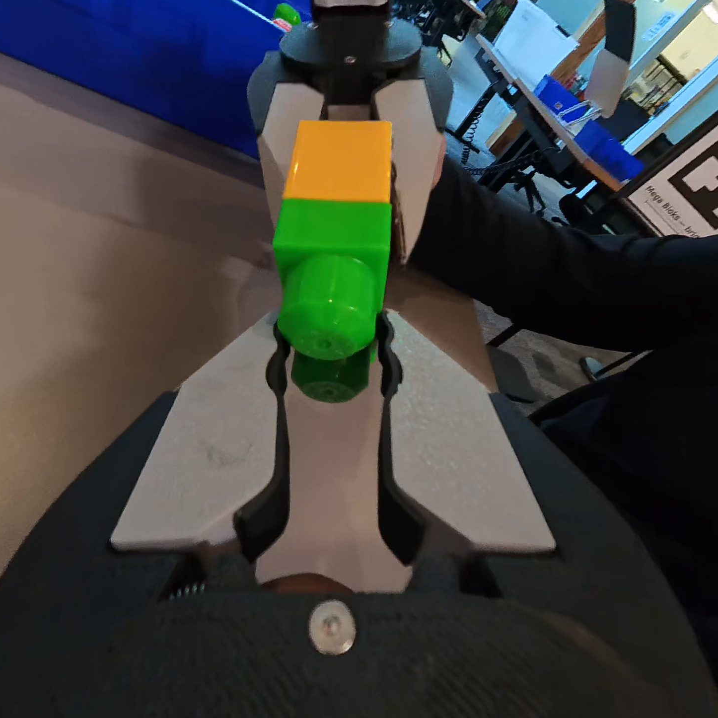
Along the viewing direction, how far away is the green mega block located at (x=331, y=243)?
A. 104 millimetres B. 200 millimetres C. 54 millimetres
A
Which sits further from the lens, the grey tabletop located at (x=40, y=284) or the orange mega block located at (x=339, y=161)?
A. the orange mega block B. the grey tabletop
B
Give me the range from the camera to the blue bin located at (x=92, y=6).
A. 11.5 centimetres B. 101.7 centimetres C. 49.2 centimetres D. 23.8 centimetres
D
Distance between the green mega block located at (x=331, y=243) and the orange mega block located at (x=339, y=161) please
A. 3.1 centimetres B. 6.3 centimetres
A
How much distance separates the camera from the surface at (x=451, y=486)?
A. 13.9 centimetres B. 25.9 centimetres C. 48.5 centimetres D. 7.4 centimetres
D
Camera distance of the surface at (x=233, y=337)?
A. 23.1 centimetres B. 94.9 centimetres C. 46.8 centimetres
A
